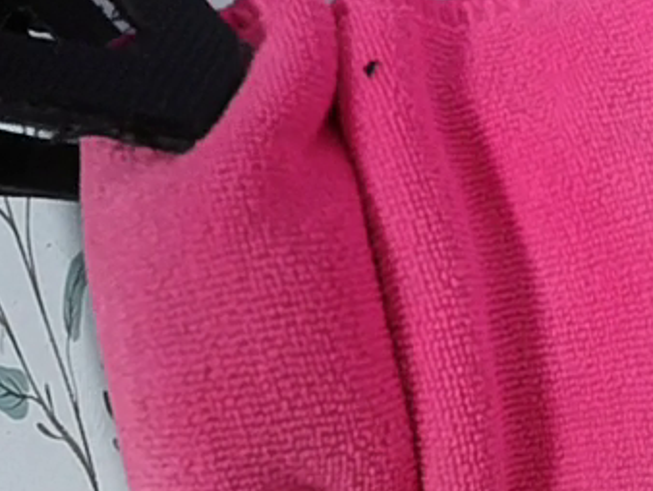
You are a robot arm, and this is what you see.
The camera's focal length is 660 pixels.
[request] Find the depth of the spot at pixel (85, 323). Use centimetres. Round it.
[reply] 15 cm
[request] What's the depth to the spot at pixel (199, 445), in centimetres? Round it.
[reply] 8 cm
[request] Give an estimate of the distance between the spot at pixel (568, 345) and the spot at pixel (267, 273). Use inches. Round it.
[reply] 2 in
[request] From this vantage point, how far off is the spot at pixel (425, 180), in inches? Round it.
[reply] 4 in
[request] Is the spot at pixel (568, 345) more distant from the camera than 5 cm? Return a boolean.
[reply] true
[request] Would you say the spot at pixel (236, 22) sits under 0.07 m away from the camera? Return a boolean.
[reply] false
